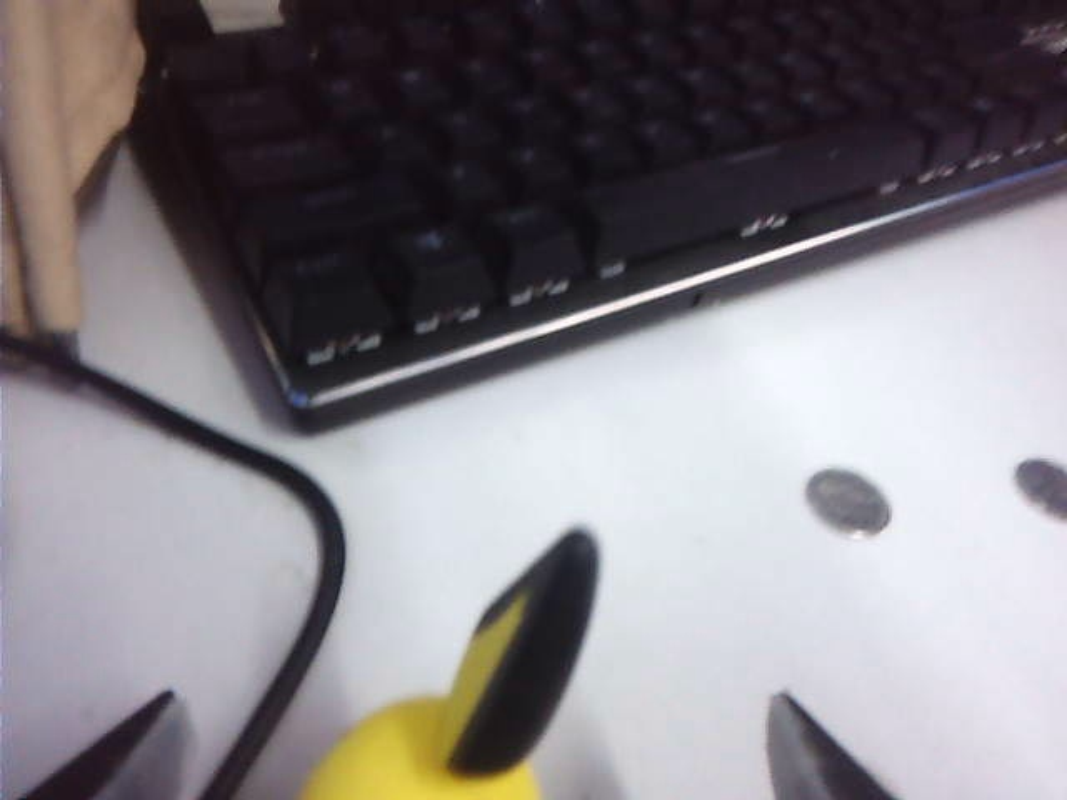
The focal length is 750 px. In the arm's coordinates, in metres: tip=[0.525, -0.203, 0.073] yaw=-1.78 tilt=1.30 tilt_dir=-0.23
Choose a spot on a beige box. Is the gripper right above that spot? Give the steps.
Beige box: at (59, 135)
Spot straight below the gripper: (473, 705)
Error right in the picture ≈ -0.093 m
Error up in the picture ≈ 0.103 m
Picture right, in the arm's axes = (cos(yaw), sin(yaw)) = (cos(-1.78), sin(-1.78)) = (-0.208, -0.978)
Picture up, in the arm's axes = (-sin(yaw), cos(yaw)) = (0.978, -0.208)
Move = error right · picture right + error up · picture up = -0.093 · (-0.208, -0.978) + 0.103 · (0.978, -0.208) = (0.120, 0.070) m
Goal = tip + move = (0.525, -0.203) + (0.120, 0.070) = (0.645, -0.133) m
Distance to move = √(0.120² + 0.070²) = 0.139 m
Lined up (within 0.02 m)? 0.139 ≥ 0.02, so no
